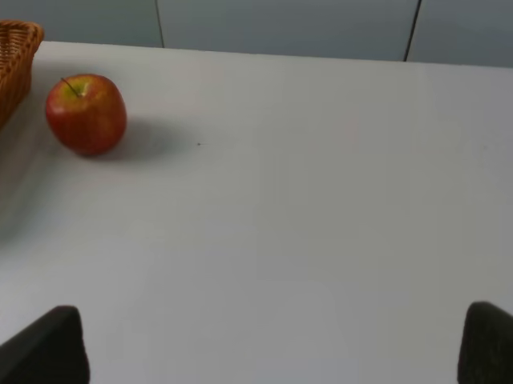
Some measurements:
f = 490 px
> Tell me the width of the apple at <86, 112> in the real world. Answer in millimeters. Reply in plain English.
The apple at <86, 112> has a width of 76 millimeters.
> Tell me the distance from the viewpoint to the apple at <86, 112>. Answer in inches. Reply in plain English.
The z-distance from the camera to the apple at <86, 112> is 19 inches.
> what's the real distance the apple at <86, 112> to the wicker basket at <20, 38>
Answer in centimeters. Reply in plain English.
From the apple at <86, 112> to the wicker basket at <20, 38> it is 18 centimeters.
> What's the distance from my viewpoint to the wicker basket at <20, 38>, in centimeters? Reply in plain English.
The z-distance from the camera to the wicker basket at <20, 38> is 59 centimeters.
